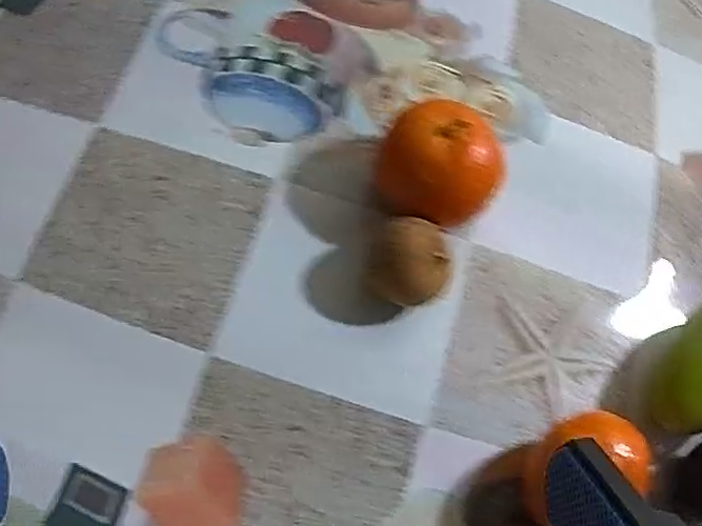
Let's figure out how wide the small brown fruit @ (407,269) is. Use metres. 0.023 metres
